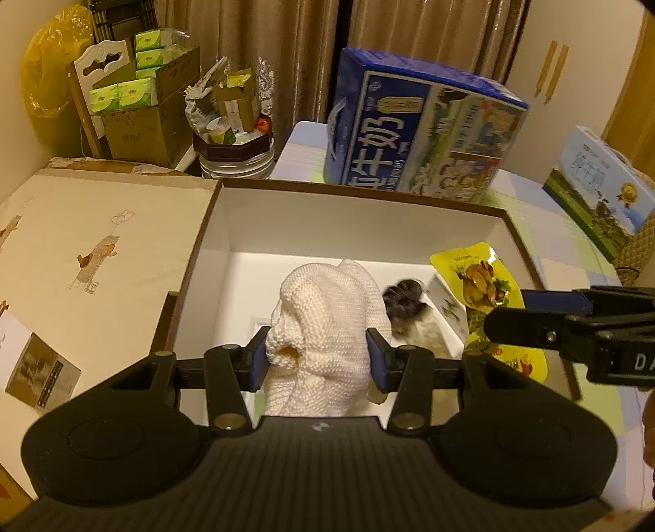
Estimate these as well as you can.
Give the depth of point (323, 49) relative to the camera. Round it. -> 119 cm
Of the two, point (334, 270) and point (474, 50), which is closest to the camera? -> point (334, 270)
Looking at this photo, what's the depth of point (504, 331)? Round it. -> 13 cm
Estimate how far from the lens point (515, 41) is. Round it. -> 91 cm
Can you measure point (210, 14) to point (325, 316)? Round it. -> 171 cm
